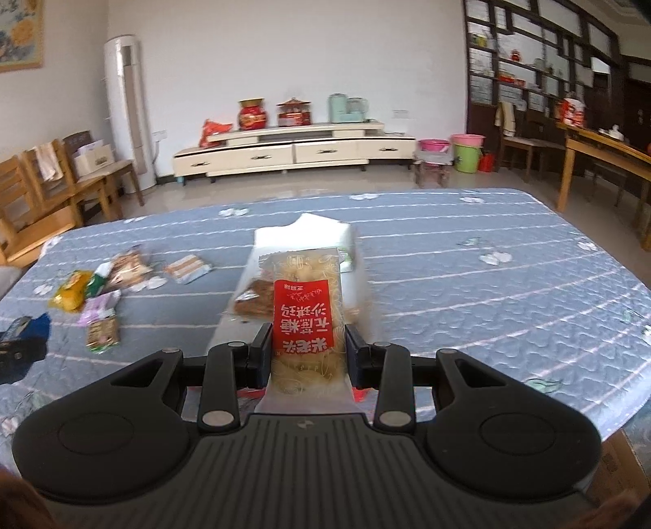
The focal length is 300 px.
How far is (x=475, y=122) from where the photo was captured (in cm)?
277.6

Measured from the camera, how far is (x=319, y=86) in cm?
261.2

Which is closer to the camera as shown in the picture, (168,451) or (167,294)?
(168,451)

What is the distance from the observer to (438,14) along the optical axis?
2.189 meters

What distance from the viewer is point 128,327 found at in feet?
1.206

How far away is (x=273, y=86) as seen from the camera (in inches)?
102.38

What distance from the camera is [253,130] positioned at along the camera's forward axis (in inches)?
104.17

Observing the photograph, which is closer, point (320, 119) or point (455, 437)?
point (455, 437)

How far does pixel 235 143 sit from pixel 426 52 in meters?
2.179

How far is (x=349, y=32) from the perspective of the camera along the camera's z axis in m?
2.331

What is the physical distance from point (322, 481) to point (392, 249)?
19.35 inches

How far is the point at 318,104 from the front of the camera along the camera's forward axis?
8.882 feet

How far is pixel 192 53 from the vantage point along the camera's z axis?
7.715 feet

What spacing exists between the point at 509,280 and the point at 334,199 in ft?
1.447

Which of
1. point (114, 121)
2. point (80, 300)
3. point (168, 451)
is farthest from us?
point (114, 121)

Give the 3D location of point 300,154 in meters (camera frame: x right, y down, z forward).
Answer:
(-0.071, -0.943, 2.716)

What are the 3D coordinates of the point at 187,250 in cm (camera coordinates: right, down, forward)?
(-23.3, -1.1, 55.6)

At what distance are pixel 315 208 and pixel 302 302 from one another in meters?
0.569

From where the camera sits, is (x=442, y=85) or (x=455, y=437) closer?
(x=455, y=437)

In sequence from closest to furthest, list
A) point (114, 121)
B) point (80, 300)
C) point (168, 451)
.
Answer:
point (168, 451) < point (80, 300) < point (114, 121)

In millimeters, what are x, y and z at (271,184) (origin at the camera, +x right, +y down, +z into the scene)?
(-330, -645, 2664)

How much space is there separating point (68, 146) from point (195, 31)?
1.629 meters

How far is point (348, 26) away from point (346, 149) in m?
1.292
